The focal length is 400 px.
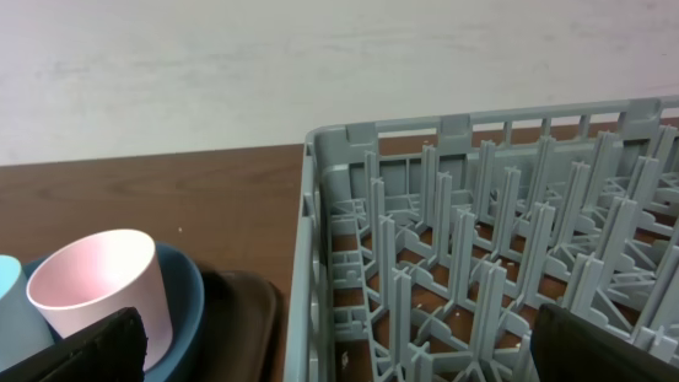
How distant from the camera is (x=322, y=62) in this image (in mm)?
555

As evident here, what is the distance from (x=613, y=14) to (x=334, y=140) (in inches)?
16.94

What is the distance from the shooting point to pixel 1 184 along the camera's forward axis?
577 millimetres

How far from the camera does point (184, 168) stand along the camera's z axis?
1.883 feet

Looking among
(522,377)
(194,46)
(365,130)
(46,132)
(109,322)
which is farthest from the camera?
(46,132)

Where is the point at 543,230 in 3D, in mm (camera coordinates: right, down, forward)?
(145, 28, 286)

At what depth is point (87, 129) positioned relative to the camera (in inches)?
23.68

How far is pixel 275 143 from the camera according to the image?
0.612 metres

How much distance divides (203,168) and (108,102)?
0.178 m

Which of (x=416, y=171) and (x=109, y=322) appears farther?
(x=416, y=171)

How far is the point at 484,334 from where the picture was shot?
252 mm

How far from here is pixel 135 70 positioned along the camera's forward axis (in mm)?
561

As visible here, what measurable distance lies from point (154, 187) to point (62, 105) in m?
0.213

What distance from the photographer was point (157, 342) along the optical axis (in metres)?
0.271

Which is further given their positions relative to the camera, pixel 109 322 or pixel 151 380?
pixel 151 380

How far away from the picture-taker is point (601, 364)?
0.073 m

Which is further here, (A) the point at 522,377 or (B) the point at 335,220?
(B) the point at 335,220

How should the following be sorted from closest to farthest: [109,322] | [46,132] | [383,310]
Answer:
[109,322], [383,310], [46,132]

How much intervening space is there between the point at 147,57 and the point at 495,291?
539mm

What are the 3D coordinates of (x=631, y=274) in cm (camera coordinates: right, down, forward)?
(23.5, 6.7, 32.3)

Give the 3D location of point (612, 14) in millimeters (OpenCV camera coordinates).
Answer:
(359, -233, 532)

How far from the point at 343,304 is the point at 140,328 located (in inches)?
9.23

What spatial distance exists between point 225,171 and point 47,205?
0.234 metres
